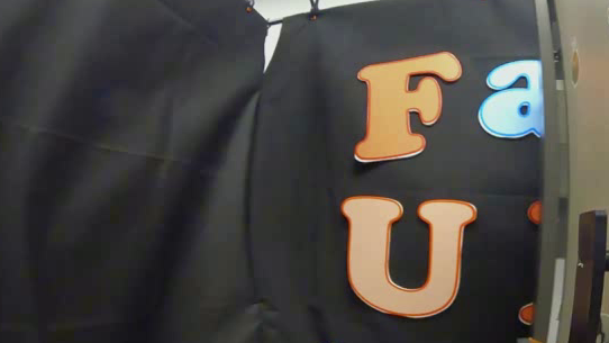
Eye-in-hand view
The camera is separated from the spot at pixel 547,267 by 28.4 centimeters.
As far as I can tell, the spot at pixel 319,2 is 119.1 centimeters from the camera.
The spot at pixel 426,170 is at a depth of 85.5 centimeters.
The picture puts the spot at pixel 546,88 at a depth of 32.4 centimeters.
